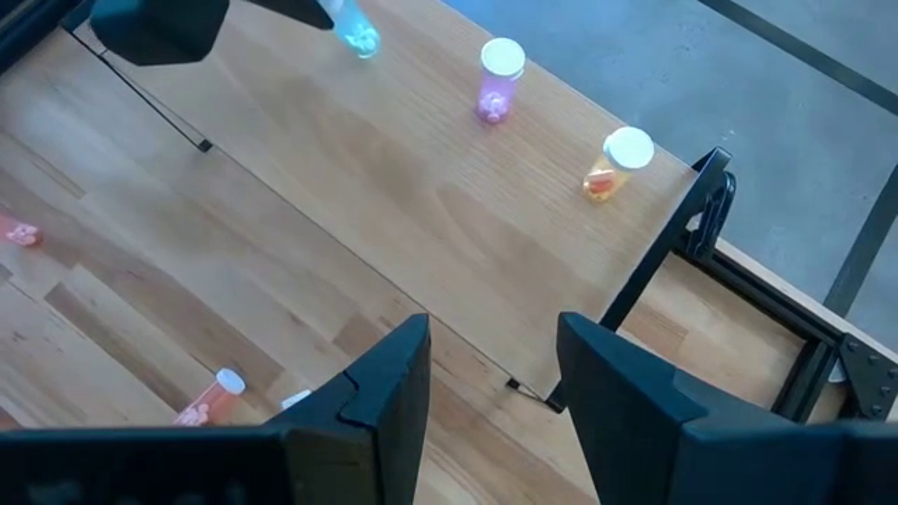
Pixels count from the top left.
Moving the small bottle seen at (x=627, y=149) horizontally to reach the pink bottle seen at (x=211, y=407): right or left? left
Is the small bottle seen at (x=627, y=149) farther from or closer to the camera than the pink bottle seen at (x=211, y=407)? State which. closer
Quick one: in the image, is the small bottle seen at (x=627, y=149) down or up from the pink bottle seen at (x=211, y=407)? up
